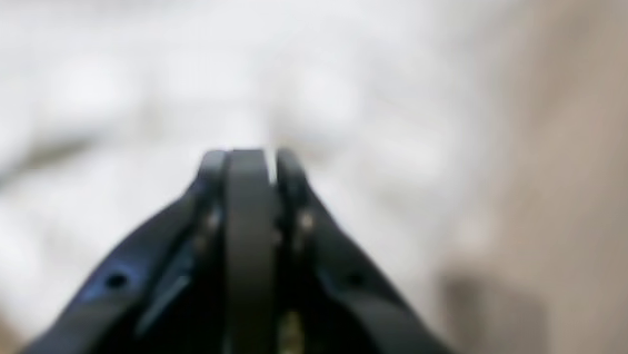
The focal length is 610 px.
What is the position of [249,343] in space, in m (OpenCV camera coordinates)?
(-0.011, 0.027, 0.096)

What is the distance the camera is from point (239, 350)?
0.317ft

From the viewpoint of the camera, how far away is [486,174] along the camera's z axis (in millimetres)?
194

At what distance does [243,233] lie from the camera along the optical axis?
0.326ft

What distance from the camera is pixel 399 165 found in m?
0.186

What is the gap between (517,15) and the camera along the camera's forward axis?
0.220 metres

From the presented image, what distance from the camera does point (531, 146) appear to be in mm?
201

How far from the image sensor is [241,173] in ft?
0.370

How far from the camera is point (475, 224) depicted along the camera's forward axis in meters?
0.187

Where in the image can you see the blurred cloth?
(190, 68)

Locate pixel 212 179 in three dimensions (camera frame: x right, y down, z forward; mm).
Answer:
(-19, 1, 111)

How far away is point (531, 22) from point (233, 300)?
0.547 ft
